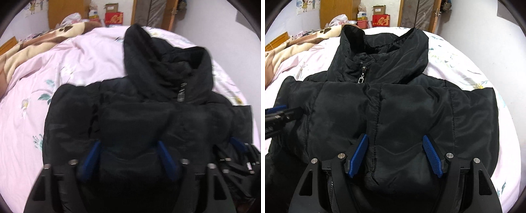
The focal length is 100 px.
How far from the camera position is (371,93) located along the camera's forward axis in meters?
0.145

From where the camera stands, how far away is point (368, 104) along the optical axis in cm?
13.7

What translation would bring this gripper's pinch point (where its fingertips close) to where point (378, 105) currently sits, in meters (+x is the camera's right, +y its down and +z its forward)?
(-0.023, -0.042, 0.005)

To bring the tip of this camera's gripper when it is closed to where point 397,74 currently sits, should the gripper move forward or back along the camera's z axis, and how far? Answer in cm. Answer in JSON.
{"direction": "forward", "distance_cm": 7.3}

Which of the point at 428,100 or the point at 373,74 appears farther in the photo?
the point at 373,74

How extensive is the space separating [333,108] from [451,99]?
0.176 metres

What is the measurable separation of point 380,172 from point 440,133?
0.085 m

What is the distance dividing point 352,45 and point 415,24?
2739 millimetres

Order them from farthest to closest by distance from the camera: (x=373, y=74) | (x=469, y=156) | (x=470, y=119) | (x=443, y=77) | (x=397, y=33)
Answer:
1. (x=397, y=33)
2. (x=443, y=77)
3. (x=373, y=74)
4. (x=470, y=119)
5. (x=469, y=156)

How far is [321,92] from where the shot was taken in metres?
0.141

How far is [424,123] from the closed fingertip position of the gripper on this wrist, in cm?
4.1

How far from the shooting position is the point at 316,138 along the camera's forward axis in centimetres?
10.5

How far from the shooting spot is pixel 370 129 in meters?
0.119

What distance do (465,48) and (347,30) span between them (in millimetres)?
1568

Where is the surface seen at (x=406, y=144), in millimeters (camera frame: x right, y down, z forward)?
(13, 39, 110)

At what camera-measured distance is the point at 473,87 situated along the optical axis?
20.4 cm

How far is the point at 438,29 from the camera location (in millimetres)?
1685

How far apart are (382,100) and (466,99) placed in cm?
13.3

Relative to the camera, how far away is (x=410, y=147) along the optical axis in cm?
10.9

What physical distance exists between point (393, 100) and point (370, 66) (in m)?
0.126

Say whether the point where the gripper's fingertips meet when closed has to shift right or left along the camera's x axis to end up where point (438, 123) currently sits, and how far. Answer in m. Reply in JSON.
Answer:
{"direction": "right", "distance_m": 0.055}

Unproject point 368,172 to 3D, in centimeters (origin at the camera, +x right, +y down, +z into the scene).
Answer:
(-2.8, 6.6, 8.9)

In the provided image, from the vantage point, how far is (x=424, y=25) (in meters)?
1.914

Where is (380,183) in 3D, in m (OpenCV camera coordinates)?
(-0.015, 0.074, 0.082)

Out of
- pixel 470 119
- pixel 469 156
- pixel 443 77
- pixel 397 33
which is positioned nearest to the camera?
pixel 469 156

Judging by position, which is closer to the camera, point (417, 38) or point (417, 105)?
point (417, 105)
